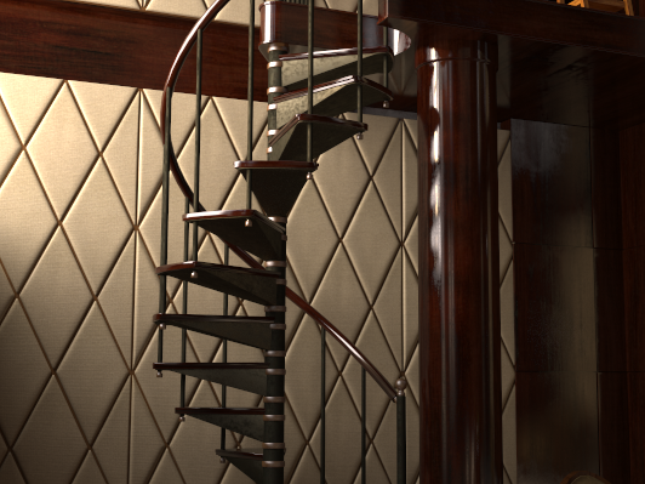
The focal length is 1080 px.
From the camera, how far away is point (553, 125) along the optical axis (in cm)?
526

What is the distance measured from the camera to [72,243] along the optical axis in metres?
4.34

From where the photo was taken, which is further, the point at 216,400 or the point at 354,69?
the point at 216,400

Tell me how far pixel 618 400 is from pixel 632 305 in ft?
1.55

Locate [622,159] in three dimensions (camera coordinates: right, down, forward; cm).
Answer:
(152, -42, 536)

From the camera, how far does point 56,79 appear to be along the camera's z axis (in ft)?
14.4

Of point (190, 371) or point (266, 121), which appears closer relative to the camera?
point (190, 371)

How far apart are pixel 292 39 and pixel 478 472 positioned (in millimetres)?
1757

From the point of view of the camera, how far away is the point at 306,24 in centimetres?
415

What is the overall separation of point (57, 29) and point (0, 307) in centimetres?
118

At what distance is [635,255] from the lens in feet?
17.1

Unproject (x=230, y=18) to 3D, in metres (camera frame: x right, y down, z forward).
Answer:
(-0.40, -0.97, 4.71)

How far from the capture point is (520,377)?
5.02 m

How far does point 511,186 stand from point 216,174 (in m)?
1.46

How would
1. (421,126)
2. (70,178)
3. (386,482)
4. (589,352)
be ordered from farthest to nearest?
(589,352) → (386,482) → (70,178) → (421,126)

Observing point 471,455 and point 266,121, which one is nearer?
point 471,455

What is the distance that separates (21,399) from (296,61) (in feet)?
5.49

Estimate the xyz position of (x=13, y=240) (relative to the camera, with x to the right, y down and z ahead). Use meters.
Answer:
(-1.20, -0.01, 4.26)

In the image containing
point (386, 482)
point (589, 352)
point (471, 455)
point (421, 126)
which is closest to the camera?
point (471, 455)

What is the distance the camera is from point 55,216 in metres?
4.34

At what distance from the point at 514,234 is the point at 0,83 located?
2.40m

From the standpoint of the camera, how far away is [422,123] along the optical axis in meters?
4.08

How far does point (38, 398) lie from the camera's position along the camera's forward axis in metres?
4.23
